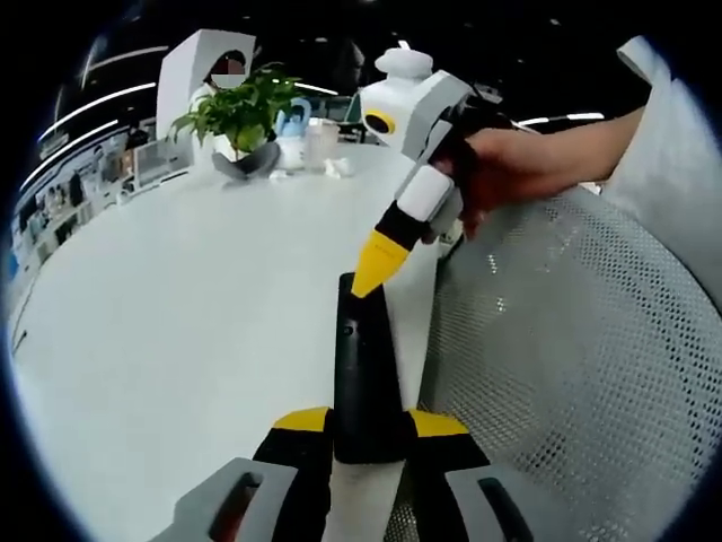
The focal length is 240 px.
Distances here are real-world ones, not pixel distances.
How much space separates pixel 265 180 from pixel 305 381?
0.500 meters

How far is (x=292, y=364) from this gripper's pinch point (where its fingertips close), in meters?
0.055

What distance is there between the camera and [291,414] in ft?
0.297

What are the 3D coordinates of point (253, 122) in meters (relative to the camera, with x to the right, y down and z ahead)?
(-0.300, -0.420, 0.428)

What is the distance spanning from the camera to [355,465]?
101 mm

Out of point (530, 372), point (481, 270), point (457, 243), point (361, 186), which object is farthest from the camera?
point (361, 186)

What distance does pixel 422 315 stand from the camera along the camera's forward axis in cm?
19.5

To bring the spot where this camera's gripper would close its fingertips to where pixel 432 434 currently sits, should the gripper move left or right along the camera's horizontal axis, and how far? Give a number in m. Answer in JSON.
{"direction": "right", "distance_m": 0.026}

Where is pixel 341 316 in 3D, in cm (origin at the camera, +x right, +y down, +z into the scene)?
(-2.2, 1.8, 16.3)

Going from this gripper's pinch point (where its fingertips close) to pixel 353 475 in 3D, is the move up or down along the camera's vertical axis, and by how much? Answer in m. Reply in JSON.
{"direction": "down", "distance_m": 0.045}

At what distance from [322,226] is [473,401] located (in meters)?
0.263

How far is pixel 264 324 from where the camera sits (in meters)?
0.167

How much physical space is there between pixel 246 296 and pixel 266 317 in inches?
1.38

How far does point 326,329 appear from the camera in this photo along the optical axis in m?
0.172

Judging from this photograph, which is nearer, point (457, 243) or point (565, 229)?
point (565, 229)

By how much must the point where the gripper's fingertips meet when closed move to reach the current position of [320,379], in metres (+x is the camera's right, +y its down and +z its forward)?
(-0.030, 0.005, 0.015)

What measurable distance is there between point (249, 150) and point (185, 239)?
38.7cm

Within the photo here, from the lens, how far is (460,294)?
0.214 m

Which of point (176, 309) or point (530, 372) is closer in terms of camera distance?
point (530, 372)

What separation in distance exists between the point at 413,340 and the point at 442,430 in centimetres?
9.2

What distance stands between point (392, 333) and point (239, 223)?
269 millimetres

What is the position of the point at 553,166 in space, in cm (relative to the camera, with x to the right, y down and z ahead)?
(12.8, -8.9, 11.6)

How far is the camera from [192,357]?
0.131 meters

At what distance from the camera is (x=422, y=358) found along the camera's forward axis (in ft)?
0.529

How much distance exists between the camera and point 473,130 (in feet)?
0.420

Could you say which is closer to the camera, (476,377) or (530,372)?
(530,372)

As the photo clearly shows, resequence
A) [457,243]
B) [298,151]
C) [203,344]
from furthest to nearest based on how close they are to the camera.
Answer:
1. [298,151]
2. [457,243]
3. [203,344]
